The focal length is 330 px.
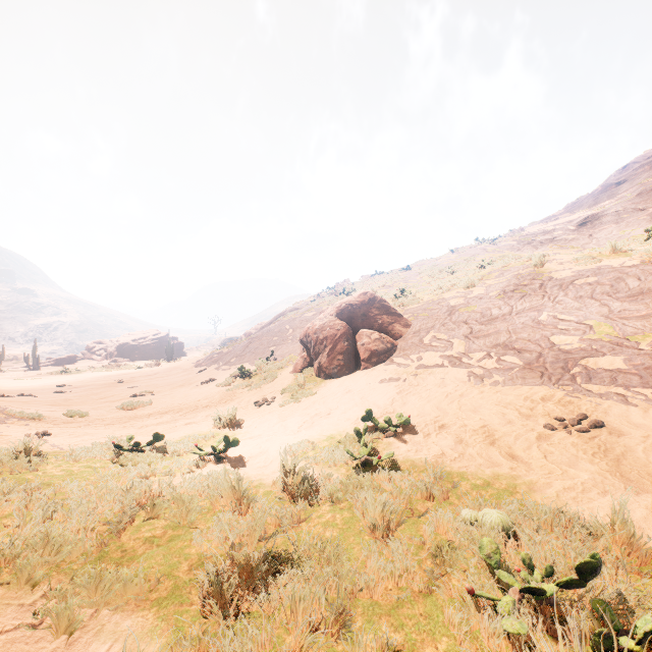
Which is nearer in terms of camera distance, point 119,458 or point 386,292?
point 119,458

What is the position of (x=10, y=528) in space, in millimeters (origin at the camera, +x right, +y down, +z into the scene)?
(-2656, 1703, 2746)

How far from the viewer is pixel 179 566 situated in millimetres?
2648

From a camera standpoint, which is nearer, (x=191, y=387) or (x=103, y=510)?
(x=103, y=510)

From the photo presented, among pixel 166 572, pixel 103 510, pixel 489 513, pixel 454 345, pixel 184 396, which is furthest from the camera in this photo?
pixel 184 396

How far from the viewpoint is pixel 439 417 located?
602cm

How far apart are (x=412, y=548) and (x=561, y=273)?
10.0m

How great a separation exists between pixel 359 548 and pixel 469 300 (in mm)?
9769

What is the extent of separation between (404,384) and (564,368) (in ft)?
10.7

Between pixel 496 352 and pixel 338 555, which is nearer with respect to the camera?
pixel 338 555

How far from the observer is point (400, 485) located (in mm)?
3586

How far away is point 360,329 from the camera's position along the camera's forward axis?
11148 millimetres

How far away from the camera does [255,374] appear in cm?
1299

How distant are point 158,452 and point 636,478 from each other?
646 centimetres

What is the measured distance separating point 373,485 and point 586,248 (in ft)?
61.4

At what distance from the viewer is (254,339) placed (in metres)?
18.9

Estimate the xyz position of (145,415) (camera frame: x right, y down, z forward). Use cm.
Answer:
(-502, 247, 905)

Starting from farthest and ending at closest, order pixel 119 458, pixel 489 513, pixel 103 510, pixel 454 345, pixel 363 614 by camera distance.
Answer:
pixel 454 345
pixel 119 458
pixel 103 510
pixel 489 513
pixel 363 614

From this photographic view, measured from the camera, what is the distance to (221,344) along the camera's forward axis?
64.2m

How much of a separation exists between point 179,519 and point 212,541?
61 centimetres

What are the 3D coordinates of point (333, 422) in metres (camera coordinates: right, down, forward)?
(0.16, 1.96, 6.64)

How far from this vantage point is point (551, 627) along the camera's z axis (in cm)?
194

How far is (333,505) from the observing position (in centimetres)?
356
